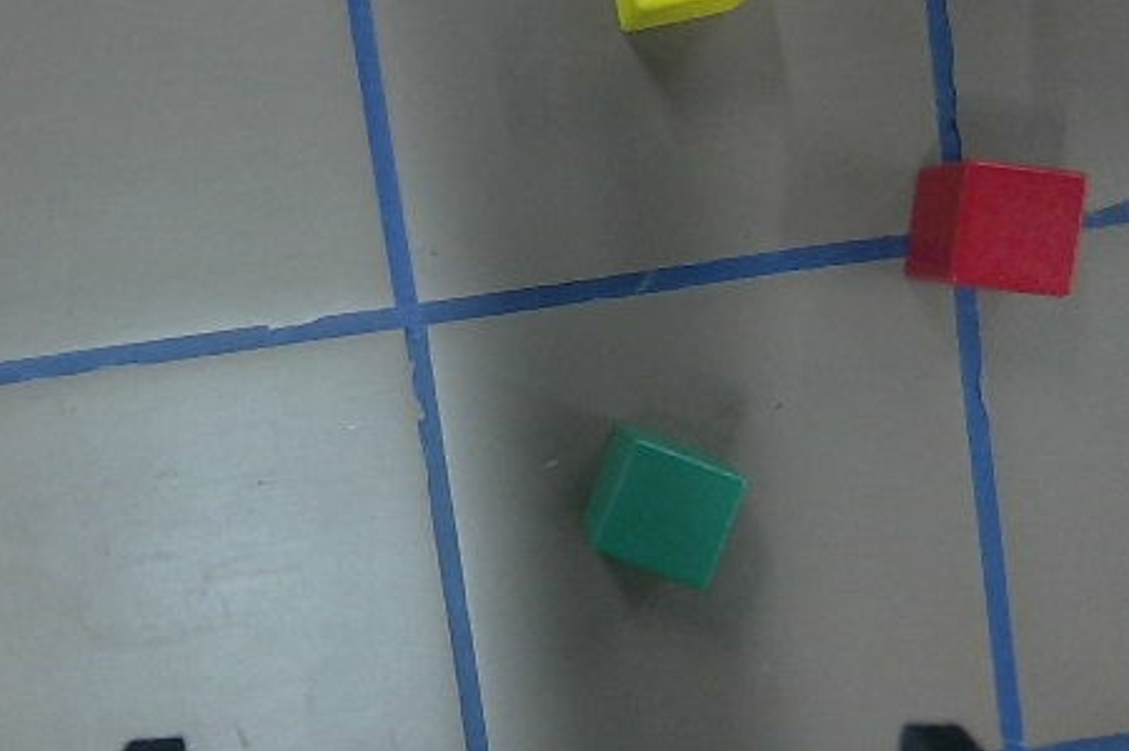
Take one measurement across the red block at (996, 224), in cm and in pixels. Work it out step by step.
Real span ≈ 4.8 cm
Edges: (989, 286), (1004, 164)
Span in pixels = sqrt((1004 - 989)^2 + (286 - 164)^2) = 123 px
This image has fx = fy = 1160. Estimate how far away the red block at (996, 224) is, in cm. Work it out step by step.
Depth = focal length * real span / span in pixels = 1160 * 4.8 / 123 = 45.3 cm
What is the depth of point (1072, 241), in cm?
45.3
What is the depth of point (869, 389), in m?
0.51
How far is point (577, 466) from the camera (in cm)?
51.1
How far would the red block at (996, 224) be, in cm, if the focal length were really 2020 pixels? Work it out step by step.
Depth = focal length * real span / span in pixels = 2020 * 4.8 / 123 = 78.8 cm
